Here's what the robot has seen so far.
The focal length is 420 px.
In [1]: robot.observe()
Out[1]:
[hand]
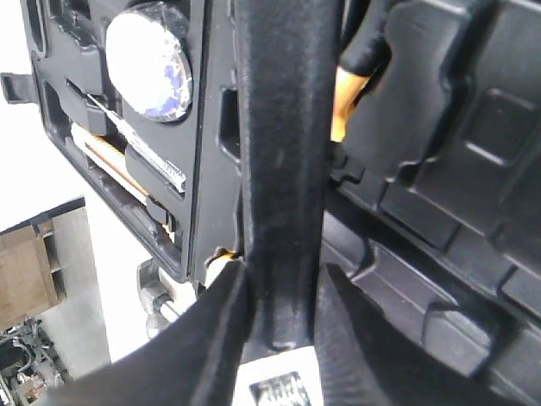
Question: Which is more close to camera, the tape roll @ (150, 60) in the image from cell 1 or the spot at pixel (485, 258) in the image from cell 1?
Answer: That's the spot at pixel (485, 258) in the image from cell 1.

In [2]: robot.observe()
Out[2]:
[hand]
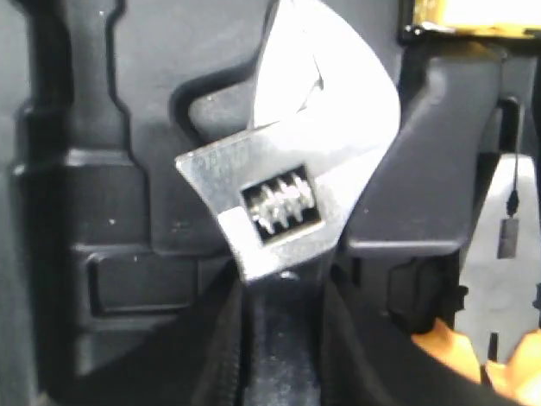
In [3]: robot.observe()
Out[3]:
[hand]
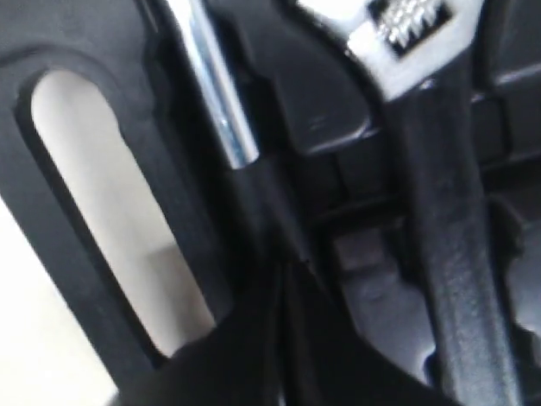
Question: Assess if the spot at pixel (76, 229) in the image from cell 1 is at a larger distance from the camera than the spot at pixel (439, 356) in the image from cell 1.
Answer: yes

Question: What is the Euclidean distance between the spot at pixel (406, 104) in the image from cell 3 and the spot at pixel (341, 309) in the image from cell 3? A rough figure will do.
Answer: About 2 inches apart.

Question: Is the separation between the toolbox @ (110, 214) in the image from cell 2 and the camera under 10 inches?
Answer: yes

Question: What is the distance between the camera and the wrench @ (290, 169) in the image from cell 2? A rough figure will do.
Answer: 4 inches from the camera.

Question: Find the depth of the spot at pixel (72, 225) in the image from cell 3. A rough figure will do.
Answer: Roughly 4 inches from the viewpoint.

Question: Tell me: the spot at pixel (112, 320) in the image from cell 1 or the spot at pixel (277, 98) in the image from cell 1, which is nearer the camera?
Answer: The spot at pixel (277, 98) in the image from cell 1 is the nearer one.

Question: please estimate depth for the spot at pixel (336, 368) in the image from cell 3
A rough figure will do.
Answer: Roughly 3 inches.

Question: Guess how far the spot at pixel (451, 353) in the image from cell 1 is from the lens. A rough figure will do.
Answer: That's 6 inches.

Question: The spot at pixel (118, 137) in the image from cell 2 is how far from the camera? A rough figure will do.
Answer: 4 inches or so.

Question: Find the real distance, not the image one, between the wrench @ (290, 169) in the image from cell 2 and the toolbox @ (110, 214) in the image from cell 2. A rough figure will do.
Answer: About 2 inches apart.

